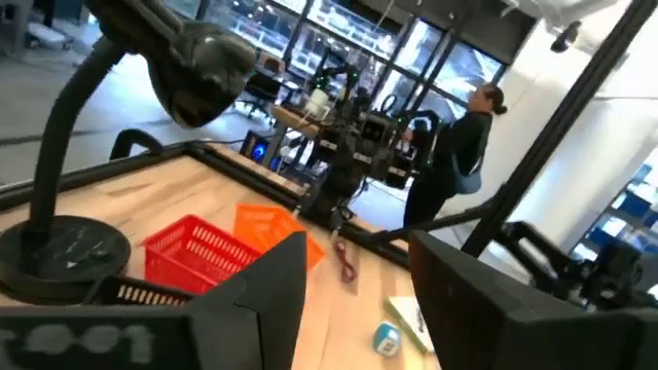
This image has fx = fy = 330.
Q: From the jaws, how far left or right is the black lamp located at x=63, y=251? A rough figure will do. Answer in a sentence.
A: I need to move sideways to line up with the black lamp located at x=63, y=251, and the move is 31 cm to the left.
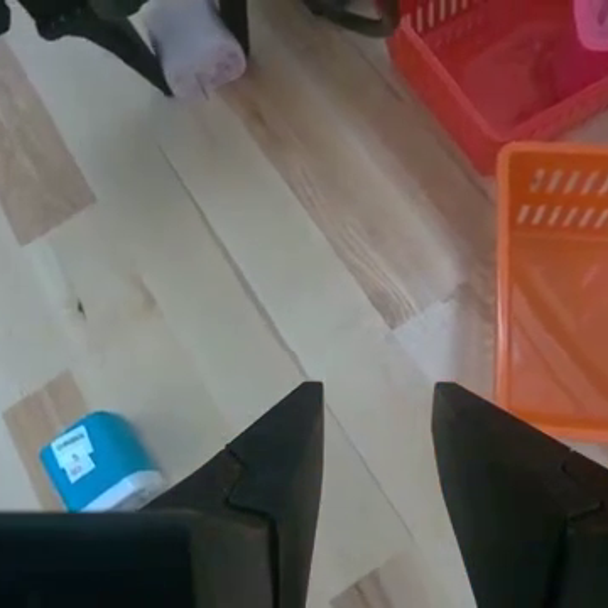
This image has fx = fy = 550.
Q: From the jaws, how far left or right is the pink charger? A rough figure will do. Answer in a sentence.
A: I need to move sideways to line up with the pink charger, and the move is 11 cm to the right.
